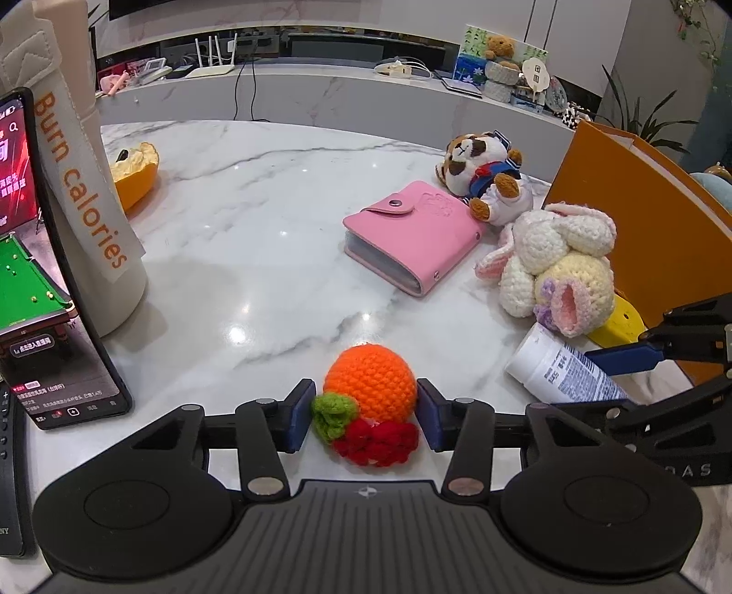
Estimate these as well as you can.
> Along the viewing direction, how far away is the crocheted orange toy seen at (373, 389)? Tell me briefly.
The crocheted orange toy seen at (373, 389) sits about 13.3 cm away.
> In this picture, how far from the camera is the marble table seen at (256, 219)? Tell me briefly.
Close to 25.8 cm.
> What distance is point (91, 165) from the camera at? Tell me briefly.
That's 9.8 cm.
> Camera distance of point (474, 336)? Tell me briefly.
I'd estimate 20.6 cm.
